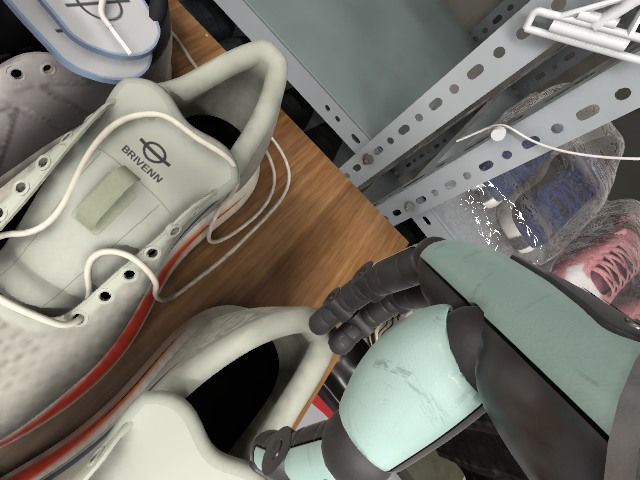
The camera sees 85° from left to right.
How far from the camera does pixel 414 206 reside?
477 mm

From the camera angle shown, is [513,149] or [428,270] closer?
[428,270]

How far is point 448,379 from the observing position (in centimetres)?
6.9

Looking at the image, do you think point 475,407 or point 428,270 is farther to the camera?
point 428,270

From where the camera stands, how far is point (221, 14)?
30.53 inches

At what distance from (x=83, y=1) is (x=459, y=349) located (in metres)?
0.28

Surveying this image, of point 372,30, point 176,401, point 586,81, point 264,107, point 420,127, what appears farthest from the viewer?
point 372,30

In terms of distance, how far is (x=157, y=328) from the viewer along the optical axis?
10.53 inches

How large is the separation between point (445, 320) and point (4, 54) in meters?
0.35

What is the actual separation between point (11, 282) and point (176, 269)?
114 millimetres

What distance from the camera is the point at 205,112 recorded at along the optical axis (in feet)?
0.96

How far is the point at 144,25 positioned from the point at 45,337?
0.20 meters

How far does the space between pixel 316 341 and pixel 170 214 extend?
0.349 ft

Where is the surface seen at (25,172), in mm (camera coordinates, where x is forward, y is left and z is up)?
(179, 151, 35)

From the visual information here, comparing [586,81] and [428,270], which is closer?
[428,270]

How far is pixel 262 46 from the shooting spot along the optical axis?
0.715ft

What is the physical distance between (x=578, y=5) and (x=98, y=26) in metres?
0.33

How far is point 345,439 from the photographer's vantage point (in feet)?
0.27

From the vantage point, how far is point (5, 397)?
6.68 inches

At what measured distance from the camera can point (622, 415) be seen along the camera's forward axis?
41 millimetres

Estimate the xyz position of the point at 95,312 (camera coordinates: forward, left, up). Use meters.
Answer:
(0.186, 0.120, -0.039)

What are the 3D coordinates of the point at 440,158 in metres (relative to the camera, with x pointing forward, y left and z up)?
(0.506, -0.175, 0.118)

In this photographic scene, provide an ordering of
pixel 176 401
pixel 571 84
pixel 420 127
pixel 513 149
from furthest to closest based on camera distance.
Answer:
pixel 420 127 > pixel 513 149 > pixel 571 84 > pixel 176 401
